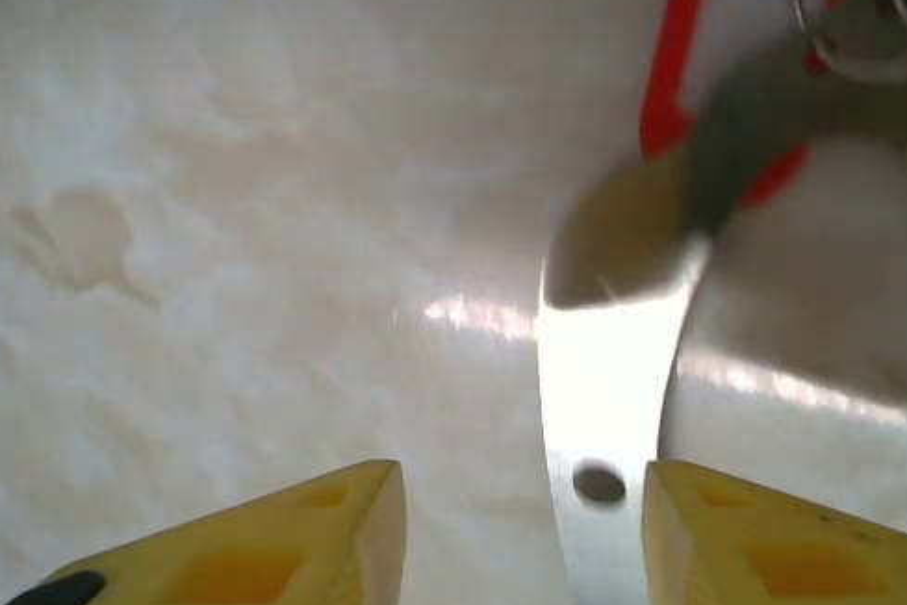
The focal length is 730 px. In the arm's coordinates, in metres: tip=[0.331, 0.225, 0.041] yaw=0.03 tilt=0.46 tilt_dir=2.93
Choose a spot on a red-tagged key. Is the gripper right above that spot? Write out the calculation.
Red-tagged key: at (744, 8)
Where the gripper would land: (597, 387)
Error right in the image ≈ 0.017 m
Error up in the image ≈ 0.060 m
Image right, in the arm's axes = (cos(yaw), sin(yaw)) = (cos(0.03), sin(0.03)) = (1.000, 0.030)
Image up, in the arm's axes = (-sin(yaw), cos(yaw)) = (-0.030, 1.000)
Move = error right × image right + error up × image up = 0.017 × (1.000, 0.030) + 0.060 × (-0.030, 1.000) = (0.015, 0.061) m
Target = tip + move = (0.331, 0.225) + (0.015, 0.061) = (0.346, 0.286) m
Distance to move = √(0.015² + 0.061²) = 0.063 m
Lined up (within 0.02 m)? 0.063 ≥ 0.02, so no
